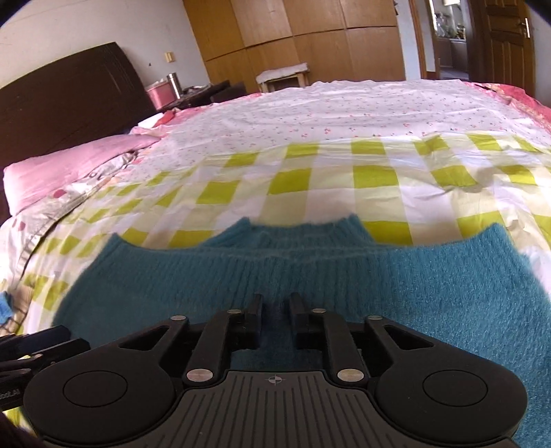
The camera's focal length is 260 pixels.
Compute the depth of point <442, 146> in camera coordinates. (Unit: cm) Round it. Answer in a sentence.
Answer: The image puts point <442, 146> at a depth of 33cm.
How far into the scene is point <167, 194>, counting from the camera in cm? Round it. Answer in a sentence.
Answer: The distance between the lens and point <167, 194> is 42cm.
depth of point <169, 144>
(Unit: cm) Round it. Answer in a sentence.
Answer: In camera coordinates, point <169, 144> has a depth of 76cm.
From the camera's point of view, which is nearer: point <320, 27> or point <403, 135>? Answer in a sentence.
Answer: Of point <320, 27> and point <403, 135>, the shallower in depth is point <403, 135>.
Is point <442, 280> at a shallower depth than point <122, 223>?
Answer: yes
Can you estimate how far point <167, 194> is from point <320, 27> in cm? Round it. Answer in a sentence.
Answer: In the real scene, point <320, 27> and point <167, 194> are separated by 192cm, point to point.
